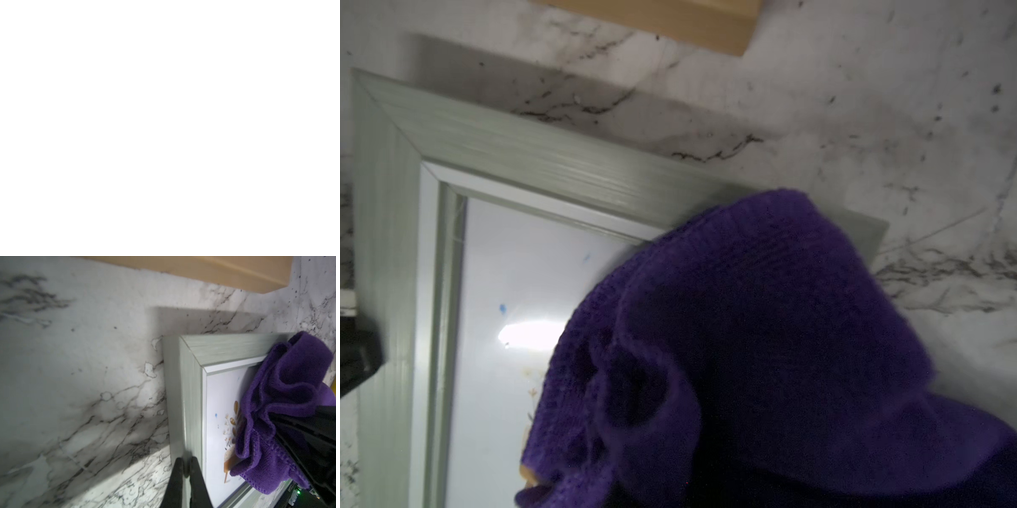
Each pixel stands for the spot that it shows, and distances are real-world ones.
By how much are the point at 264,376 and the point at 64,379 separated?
0.405 ft

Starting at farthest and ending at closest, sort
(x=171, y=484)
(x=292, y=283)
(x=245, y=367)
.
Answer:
(x=292, y=283) → (x=245, y=367) → (x=171, y=484)

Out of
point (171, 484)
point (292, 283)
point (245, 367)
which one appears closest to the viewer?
point (171, 484)

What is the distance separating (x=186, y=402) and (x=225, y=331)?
0.065 metres

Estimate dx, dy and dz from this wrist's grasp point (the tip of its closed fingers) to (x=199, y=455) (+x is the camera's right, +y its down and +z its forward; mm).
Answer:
(12, -7, -7)

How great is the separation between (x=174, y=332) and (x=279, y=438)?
0.372 ft

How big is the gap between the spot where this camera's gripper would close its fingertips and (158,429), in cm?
2.5

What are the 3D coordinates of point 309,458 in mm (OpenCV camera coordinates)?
(100, 50, 91)

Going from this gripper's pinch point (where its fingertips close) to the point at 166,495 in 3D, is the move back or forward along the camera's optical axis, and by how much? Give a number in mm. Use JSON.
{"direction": "back", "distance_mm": 31}

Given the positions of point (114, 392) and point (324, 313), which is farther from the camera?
point (324, 313)

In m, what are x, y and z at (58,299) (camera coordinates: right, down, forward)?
(-0.042, -0.030, 0.059)

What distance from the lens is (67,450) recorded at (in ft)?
0.244

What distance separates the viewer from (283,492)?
1.055ft

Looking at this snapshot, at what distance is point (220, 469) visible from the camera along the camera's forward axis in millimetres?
119

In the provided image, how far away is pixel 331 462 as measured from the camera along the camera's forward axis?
0.079 metres

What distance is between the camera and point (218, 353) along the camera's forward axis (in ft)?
0.253

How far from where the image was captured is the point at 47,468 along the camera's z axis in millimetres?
72

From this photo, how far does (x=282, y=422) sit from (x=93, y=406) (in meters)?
0.129

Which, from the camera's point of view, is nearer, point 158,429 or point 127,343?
point 127,343

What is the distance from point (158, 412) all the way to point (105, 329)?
0.177 ft

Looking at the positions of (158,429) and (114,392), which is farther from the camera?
(158,429)

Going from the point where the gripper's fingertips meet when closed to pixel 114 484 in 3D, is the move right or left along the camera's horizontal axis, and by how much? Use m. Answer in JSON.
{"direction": "left", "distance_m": 0.042}

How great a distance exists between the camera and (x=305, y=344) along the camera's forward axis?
0.310ft

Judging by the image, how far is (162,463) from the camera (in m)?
0.108

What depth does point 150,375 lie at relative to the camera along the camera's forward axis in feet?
0.277

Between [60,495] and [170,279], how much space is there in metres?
0.120

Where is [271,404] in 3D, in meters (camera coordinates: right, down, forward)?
(0.076, 0.015, 0.097)
